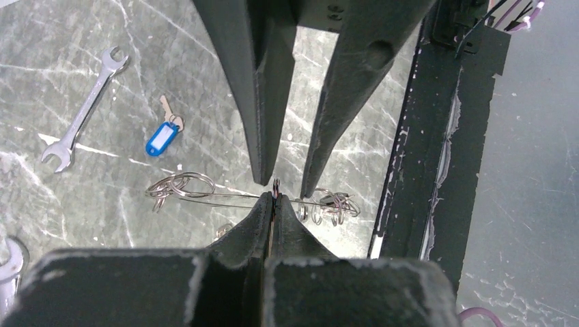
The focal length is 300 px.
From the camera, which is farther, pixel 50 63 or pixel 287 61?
pixel 50 63

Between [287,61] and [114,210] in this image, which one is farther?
[114,210]

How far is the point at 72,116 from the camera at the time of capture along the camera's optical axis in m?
0.363

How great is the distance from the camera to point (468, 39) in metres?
0.405

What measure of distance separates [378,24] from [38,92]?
0.447m

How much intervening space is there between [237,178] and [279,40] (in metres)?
0.274

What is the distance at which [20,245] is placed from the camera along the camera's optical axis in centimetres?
33.6

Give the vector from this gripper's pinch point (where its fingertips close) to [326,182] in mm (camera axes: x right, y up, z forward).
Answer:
(53, -5, 226)

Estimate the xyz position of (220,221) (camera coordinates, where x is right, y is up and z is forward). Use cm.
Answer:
(-8.4, -6.9, 36.0)

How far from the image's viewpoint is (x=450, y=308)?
0.031 meters

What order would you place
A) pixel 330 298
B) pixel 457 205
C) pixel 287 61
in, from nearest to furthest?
pixel 330 298 < pixel 287 61 < pixel 457 205

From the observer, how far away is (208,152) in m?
0.370

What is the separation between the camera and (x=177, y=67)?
1.251ft

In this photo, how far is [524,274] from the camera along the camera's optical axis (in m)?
0.375

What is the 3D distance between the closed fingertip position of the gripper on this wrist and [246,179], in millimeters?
225

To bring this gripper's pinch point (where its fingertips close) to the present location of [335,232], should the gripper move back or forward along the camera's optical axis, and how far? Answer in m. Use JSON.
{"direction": "forward", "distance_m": 0.219}

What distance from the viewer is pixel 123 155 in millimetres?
362

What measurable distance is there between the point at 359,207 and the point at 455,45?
26.3 cm

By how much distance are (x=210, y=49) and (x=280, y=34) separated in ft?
1.037

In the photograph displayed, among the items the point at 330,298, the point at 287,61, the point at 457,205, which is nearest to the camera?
the point at 330,298

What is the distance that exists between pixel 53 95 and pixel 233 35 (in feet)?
1.297

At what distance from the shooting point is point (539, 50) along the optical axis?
42.0cm

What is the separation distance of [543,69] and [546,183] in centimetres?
16.5

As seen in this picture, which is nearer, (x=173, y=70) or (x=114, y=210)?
(x=114, y=210)

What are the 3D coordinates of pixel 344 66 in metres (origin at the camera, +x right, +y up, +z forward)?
(0.017, 0.030, 0.088)

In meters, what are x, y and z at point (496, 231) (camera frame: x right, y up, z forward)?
(0.270, -0.087, 0.380)

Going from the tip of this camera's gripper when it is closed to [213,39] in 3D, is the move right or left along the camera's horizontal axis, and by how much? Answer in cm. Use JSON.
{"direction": "left", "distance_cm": 1.8}
